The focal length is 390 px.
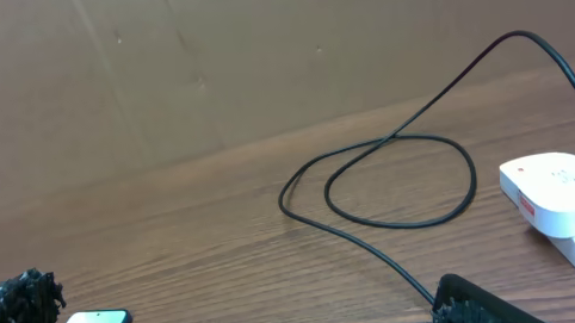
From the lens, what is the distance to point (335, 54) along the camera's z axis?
58.2 cm

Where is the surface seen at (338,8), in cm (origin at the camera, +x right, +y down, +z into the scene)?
(7.1, -21.7, 55.2)

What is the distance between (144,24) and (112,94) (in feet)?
0.441

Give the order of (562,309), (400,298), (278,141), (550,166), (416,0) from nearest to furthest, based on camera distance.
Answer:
(562,309)
(400,298)
(550,166)
(416,0)
(278,141)

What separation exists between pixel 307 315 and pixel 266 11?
42.1 centimetres

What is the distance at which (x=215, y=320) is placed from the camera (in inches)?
13.16

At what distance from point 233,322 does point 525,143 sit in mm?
350

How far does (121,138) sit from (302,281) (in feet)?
1.508

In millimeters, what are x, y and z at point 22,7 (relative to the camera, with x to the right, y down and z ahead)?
(-416, -242, 557)

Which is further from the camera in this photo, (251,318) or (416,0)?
(416,0)

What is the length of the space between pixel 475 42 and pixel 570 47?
12.7 centimetres

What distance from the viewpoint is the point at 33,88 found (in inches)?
24.30

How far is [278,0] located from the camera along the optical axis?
0.549m

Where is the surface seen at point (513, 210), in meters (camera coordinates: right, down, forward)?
(0.193, 0.042, 0.354)

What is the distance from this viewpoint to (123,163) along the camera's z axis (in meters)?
0.680

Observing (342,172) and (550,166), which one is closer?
(550,166)

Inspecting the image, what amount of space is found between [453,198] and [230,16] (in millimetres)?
388

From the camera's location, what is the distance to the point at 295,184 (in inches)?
19.43

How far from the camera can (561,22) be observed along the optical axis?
55.6cm

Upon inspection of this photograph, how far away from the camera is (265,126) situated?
0.639m

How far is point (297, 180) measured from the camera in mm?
497

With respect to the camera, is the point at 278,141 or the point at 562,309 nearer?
the point at 562,309

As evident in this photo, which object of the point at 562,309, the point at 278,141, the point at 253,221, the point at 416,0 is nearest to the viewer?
the point at 562,309
